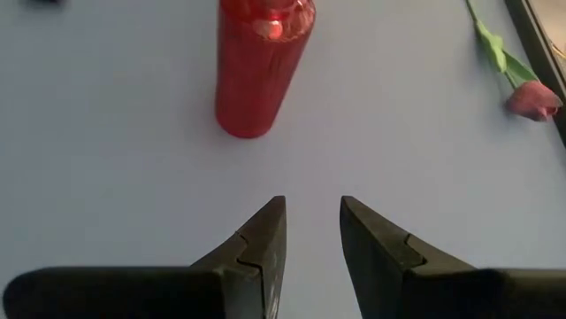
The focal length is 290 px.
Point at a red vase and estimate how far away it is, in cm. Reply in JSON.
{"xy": [263, 26], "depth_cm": 13.5}
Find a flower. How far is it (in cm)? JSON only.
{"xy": [533, 102], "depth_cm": 30.9}
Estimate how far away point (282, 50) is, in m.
0.146
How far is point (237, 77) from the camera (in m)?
0.169
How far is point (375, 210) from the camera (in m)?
0.245
